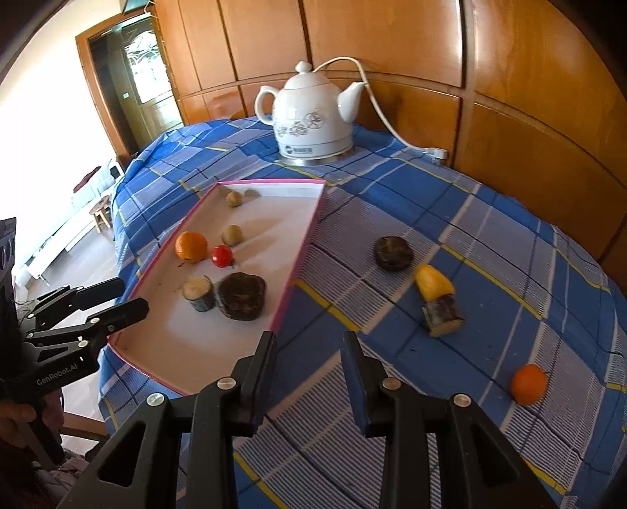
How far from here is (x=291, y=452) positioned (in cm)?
15.1

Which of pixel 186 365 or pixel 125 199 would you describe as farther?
pixel 125 199

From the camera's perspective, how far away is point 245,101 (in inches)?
27.94

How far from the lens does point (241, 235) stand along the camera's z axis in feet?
0.96

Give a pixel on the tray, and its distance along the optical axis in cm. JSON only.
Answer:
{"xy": [302, 251], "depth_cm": 24.7}

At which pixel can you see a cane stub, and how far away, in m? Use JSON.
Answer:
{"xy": [443, 313], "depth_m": 0.180}

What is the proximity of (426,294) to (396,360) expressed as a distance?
0.07 metres

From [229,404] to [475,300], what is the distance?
25.3 cm

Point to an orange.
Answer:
[529, 384]

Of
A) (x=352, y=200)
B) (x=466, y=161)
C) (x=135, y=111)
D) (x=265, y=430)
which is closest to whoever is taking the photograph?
(x=265, y=430)

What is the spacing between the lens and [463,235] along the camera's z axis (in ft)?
0.88

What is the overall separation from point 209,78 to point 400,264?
1112mm

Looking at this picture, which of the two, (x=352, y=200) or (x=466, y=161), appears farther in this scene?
(x=466, y=161)

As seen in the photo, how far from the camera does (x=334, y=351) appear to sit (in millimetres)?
203

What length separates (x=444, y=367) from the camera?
18.0 cm

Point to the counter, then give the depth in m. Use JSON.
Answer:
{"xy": [510, 251], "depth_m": 0.243}

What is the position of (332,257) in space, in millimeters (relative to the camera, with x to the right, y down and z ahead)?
(26, -18, 269)

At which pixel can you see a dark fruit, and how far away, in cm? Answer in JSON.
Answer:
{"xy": [393, 253], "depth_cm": 23.7}

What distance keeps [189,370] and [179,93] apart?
1572 millimetres

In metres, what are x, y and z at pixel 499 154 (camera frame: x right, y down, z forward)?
(0.346, -0.216, 0.292)

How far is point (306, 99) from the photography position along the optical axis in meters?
0.33

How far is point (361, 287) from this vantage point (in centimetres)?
24.1
